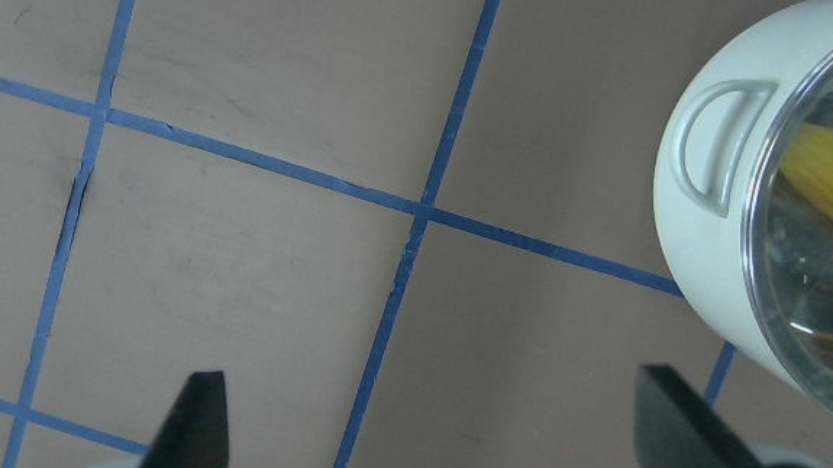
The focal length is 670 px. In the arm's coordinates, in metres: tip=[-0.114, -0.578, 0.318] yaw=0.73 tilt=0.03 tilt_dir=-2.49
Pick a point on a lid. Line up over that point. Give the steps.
Lid: pixel (790, 212)
Going straight down, the gripper lands at: (404, 177)
Offset right in the picture ≈ 0.245 m
Offset up in the picture ≈ -0.016 m
Picture right, in the arm's axes = (cos(yaw), sin(yaw)) = (cos(0.73), sin(0.73)) = (0.745, 0.667)
Picture up, in the arm's axes = (-sin(yaw), cos(yaw)) = (-0.667, 0.745)
Move = offset right × picture right + offset up × picture up = 0.245 × (0.745, 0.667) + (-0.016) × (-0.667, 0.745) = (0.193, 0.151) m
New position = tip + move = (-0.114, -0.578) + (0.193, 0.151) = (0.079, -0.427) m
Distance to move = √(0.193² + 0.151²) = 0.245 m
Lined up to begin with (within 0.02 m)? 0.245 ≥ 0.02, so no
